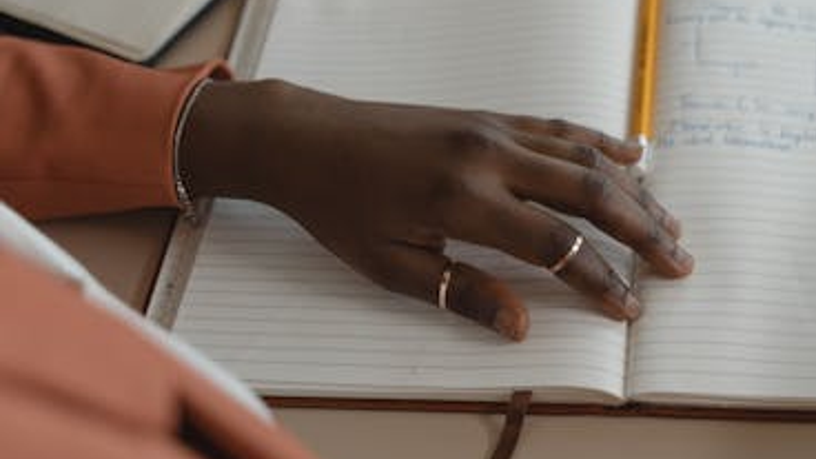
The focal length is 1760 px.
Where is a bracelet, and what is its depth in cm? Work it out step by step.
Location: (178, 154)
Opposite edges: (182, 213), (200, 80)
Size in the image = √((200 - 182)² + (213 - 80)²) = 134 px
Actual size ≈ 4.5 cm
Distance = focal length × actual size / size in the image = 1760 × 4.5 / 134 = 59.1 cm
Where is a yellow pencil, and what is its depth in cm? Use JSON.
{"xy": [648, 36], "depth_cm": 63.2}
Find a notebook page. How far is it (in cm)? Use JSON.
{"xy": [429, 65], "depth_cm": 63.9}
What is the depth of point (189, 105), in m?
0.60
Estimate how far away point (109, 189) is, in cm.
59.4
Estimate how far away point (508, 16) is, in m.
0.65
